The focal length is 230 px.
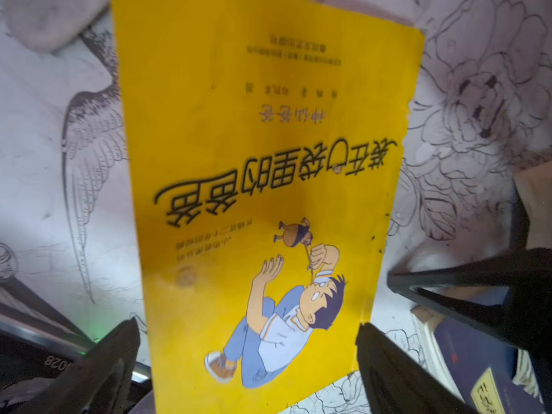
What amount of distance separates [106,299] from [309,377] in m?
0.15

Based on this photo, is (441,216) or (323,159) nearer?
(323,159)

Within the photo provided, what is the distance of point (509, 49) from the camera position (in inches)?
6.15

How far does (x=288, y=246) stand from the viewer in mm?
136

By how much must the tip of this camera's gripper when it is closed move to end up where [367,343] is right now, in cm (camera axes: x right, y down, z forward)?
(4.9, 0.3, 0.5)

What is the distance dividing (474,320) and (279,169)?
6.52 inches

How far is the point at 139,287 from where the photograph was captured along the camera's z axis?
0.14m

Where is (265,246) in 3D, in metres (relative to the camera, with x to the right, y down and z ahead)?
(-0.007, 0.020, 0.129)

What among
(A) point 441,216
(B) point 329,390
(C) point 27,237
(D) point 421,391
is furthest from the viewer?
(B) point 329,390

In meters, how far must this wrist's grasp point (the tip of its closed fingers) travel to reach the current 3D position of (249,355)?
0.06

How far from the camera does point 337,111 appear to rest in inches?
5.06

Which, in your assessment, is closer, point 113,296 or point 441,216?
point 113,296

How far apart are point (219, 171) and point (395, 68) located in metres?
0.11

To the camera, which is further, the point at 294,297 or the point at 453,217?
the point at 453,217

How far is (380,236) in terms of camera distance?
170 mm

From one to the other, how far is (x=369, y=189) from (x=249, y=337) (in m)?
0.11

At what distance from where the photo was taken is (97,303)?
0.432 ft

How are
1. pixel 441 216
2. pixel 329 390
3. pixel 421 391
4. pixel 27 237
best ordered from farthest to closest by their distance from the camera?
pixel 329 390 > pixel 441 216 > pixel 27 237 > pixel 421 391

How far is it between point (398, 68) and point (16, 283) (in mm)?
246

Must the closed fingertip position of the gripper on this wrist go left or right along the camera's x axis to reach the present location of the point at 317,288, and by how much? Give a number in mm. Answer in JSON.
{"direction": "right", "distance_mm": 38}

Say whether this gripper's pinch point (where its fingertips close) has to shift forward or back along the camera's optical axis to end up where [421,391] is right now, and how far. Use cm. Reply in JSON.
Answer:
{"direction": "back", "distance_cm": 1.9}

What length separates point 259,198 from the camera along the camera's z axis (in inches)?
4.72

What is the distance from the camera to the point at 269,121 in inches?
4.43

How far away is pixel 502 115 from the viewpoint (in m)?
0.17

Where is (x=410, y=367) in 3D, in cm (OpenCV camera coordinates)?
(4.2, 4.8, 8.1)

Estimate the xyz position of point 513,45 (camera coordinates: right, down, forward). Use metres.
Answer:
(0.140, -0.090, 0.156)

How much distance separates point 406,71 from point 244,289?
14.8cm
